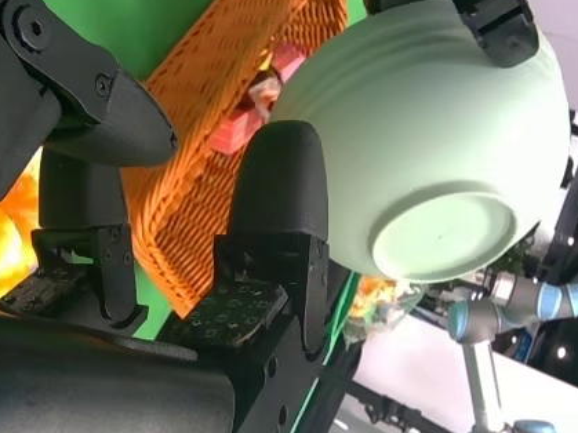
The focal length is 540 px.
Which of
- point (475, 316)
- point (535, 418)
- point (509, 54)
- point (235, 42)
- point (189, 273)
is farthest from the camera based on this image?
point (535, 418)

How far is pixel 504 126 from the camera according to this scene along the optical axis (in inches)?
12.73

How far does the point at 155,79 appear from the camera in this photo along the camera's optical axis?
0.393 m

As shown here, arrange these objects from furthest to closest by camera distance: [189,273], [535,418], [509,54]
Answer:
[535,418] → [189,273] → [509,54]

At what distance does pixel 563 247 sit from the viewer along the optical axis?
17.930 ft

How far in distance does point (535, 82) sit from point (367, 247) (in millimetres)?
140

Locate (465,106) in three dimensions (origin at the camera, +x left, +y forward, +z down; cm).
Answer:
(-9.9, 31.7, -6.1)

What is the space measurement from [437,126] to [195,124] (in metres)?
0.144

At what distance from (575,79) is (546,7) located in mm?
376

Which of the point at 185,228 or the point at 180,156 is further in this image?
the point at 185,228

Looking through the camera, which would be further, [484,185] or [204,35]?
[204,35]

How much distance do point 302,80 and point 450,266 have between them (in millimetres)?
171

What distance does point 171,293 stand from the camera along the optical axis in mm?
402

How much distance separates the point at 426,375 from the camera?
6.113 feet

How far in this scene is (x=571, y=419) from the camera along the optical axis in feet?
5.692

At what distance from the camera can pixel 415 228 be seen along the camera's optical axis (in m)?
0.356

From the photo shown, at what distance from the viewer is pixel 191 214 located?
474mm

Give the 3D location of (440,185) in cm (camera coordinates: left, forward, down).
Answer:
(-8.9, 32.9, -1.8)

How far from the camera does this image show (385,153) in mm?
328

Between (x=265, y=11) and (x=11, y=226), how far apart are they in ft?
0.772

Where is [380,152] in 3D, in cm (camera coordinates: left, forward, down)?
(-5.3, 32.9, -3.8)

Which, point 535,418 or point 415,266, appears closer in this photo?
point 415,266

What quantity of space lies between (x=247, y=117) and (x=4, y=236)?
0.277 meters
